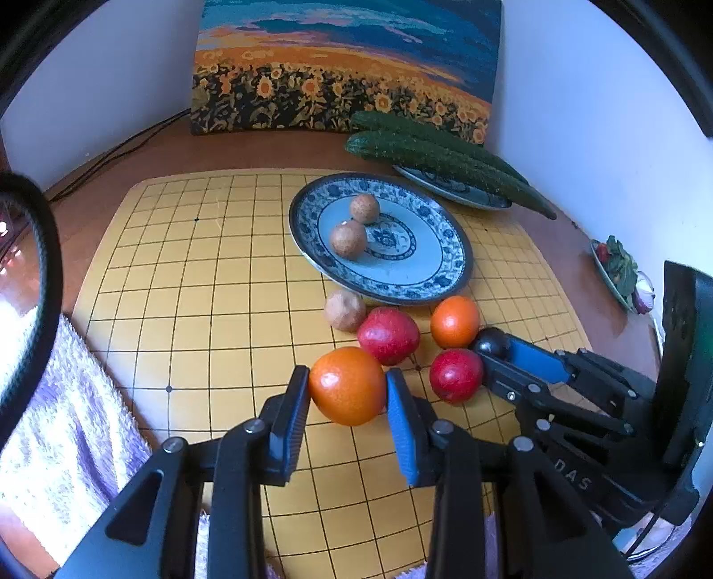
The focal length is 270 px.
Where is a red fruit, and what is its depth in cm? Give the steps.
Location: (390, 334)
Opposite edges: (367, 316), (411, 353)
Span in pixels = √((411 - 367)² + (353 - 316)²) = 57 px
True span ≈ 3.0 cm
Depth = focal length · true span / span in pixels = 270 · 3.0 / 57 = 14.2 cm
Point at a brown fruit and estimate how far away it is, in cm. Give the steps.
Location: (347, 238)
Opposite edges: (340, 255), (357, 221)
Span in pixels = √((357 - 340)² + (255 - 221)²) = 38 px
True span ≈ 2.5 cm
Depth = focal length · true span / span in pixels = 270 · 2.5 / 38 = 17.8 cm
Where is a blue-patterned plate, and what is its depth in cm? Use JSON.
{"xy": [417, 258], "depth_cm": 20.5}
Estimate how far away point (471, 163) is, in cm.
23.7
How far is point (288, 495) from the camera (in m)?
0.10
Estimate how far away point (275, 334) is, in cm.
15.2
